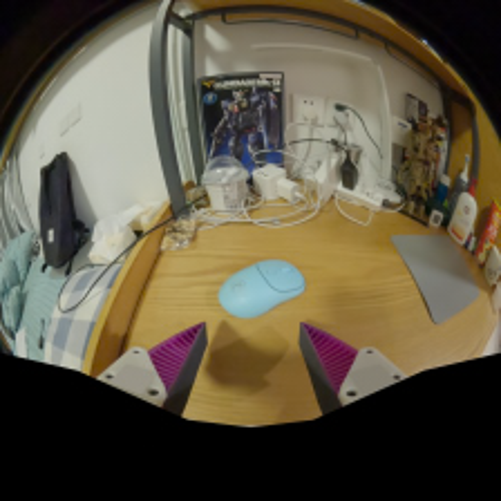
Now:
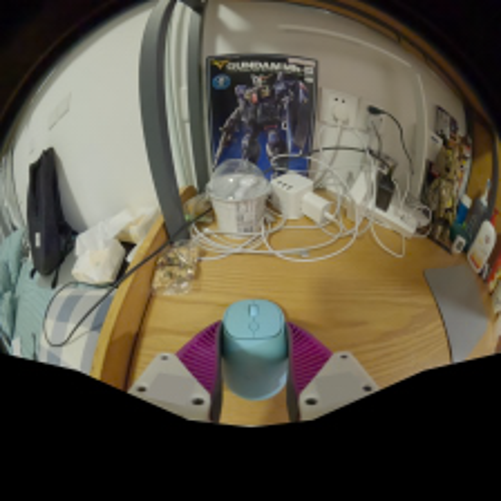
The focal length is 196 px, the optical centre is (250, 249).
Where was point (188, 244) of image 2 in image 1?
[188, 218]
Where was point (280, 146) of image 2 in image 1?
[258, 144]
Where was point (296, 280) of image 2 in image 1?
[268, 239]
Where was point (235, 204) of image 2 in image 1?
[222, 186]
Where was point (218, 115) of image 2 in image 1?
[209, 124]
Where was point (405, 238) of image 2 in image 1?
[373, 211]
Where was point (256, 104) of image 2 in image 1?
[237, 113]
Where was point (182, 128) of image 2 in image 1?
[182, 135]
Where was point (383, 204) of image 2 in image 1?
[348, 184]
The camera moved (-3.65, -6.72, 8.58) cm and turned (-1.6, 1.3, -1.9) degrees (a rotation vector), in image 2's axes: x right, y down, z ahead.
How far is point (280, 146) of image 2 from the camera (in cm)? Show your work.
Same point in image 1: (258, 144)
Lens distortion: too large to triangulate
Estimated depth ≈ 32.0 cm
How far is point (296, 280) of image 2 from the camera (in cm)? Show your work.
Same point in image 1: (268, 239)
Lens distortion: small
Without the rotation = (268, 239) rotated by (1.6, -1.3, 1.9) degrees = (264, 234)
Shift in y = 234 − 280 = -46 px
Pixels from centre = 234 − 249 = -15 px
Depth = (focal length × move down − pixels from centre × move ahead) ÷ shift = (196 × (-6.72) − (-15) × 8.58) ÷ (-46) = (-1317.12 − (-128.7)) ÷ (-46) = -1188.42 ÷ (-46) = 25.8 cm
